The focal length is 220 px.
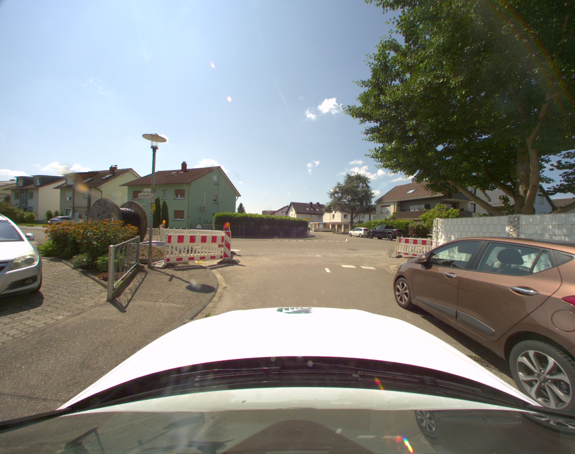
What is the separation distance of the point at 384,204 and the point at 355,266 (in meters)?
37.6

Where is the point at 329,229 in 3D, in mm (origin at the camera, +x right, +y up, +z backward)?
(10439, -1120, -58926)

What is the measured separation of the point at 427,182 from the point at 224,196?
30.7 meters

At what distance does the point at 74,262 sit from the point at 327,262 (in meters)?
8.20

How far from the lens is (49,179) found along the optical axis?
41.0m

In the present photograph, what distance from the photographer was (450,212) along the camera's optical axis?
26610 mm

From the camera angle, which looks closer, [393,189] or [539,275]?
[539,275]

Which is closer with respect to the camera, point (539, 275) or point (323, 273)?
point (539, 275)

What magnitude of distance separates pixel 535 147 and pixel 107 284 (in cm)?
1009

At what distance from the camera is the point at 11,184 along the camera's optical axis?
47.3 m

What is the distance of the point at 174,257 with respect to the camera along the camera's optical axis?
7189mm

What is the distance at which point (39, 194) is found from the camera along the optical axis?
3909cm

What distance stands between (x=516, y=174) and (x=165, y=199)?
1280 inches

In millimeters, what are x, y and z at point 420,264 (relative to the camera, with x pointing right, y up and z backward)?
(2276, -670, -3788)

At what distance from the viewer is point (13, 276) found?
3.44 m

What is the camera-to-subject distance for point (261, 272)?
23.2 feet

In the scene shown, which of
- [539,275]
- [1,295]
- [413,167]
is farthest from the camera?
[413,167]

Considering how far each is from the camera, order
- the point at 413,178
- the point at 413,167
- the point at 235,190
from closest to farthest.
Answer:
the point at 413,167 < the point at 413,178 < the point at 235,190

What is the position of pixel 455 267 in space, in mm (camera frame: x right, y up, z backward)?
(2316, -576, -3037)

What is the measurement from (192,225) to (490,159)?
28343 millimetres

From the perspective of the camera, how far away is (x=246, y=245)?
46.2 ft

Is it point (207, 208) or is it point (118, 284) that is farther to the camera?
point (207, 208)

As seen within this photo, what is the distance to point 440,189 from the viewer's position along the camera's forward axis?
7379 mm
